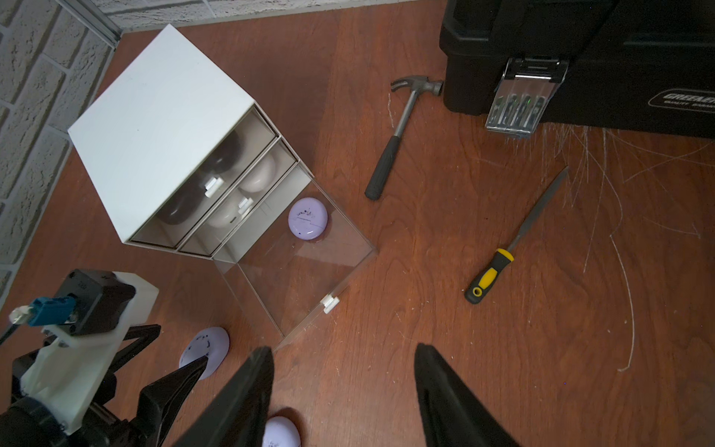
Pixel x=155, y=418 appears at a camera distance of 0.200 metres.
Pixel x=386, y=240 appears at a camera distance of 0.299 metres.
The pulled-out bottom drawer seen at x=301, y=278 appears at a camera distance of 0.309 metres.
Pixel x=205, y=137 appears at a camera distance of 0.216 metres.
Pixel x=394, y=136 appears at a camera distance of 0.321 metres.
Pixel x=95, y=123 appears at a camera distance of 0.257 metres.
